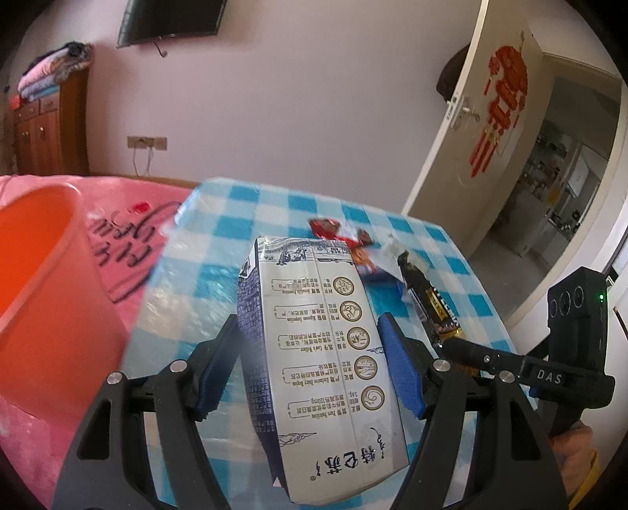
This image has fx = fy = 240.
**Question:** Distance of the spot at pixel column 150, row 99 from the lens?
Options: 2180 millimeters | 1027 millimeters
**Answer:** 1027 millimeters

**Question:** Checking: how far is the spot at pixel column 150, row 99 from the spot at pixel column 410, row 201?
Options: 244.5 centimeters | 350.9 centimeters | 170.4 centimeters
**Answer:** 170.4 centimeters

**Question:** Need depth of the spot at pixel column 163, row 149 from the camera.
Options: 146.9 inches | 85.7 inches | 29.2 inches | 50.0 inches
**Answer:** 50.0 inches

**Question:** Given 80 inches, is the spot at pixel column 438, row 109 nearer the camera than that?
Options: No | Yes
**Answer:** Yes

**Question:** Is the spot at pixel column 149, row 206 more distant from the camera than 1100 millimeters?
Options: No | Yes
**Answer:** No

